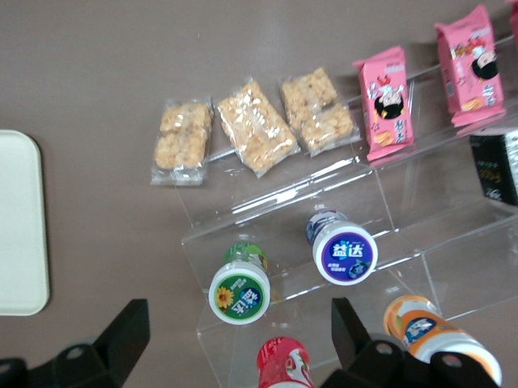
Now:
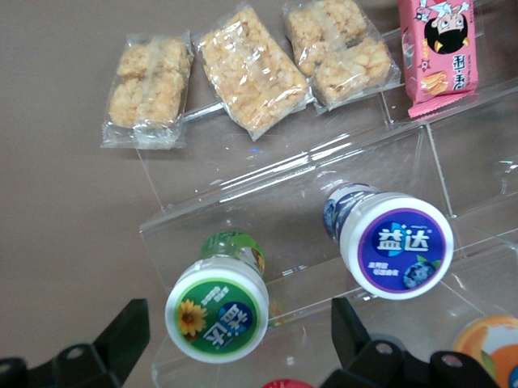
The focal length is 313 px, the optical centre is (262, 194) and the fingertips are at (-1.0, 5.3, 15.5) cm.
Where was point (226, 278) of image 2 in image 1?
[245, 273]
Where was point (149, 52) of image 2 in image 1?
[182, 114]
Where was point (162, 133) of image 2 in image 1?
[193, 174]
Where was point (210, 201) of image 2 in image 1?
[228, 223]
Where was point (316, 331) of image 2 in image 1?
[300, 307]
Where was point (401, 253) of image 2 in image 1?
[347, 258]
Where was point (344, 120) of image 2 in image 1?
[324, 159]
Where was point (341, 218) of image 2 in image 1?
[314, 236]
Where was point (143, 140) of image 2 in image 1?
[180, 178]
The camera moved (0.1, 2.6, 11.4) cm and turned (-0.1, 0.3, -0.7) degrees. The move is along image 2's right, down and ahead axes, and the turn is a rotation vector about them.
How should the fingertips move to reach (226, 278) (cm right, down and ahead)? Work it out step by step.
Same point in image 1: (245, 273)
Lens distortion: small, but there's too little parallax to triangulate reliably
Depth by eye ~ 16.0 cm
Right of the camera = (x - centre x) * depth / focal length = (226 - 262) * 16.0 / 313 = -1.8 cm
Down from the camera = (y - centre y) * depth / focal length = (278 - 194) * 16.0 / 313 = 4.3 cm
From the fingertips = (right, down, depth) - fingertips = (-1.8, 4.3, 16.0) - (-1.0, 5.3, 15.5) = (-0.8, -1.0, 0.5) cm
Would closing now pinch that exact spot? maybe
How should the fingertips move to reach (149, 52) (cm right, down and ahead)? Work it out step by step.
Same point in image 1: (182, 114)
Lens distortion: small
Without the rotation = (182, 114) rotated by (0.1, -0.3, 0.7) degrees = (181, 112)
Disparity in y = 112 - 52 = 60 px
Pixels from centre = 112 - 194 = -82 px
Depth = (focal length * move down - pixels from centre * move ahead) / disparity = (313 * 2.6 - (-82) * 11.4) / 60 = (813.8 - (-934.8)) / 60 = 1748.6 / 60 = 29.1 cm
Right of the camera ~ -10.7 cm
Down from the camera ~ -13.5 cm
From the fingertips = (right, down, depth) - fingertips = (-10.7, -13.5, 29.1) - (-1.0, 5.3, 15.5) = (-9.7, -18.8, 13.6) cm
Would closing now pinch that exact spot? no
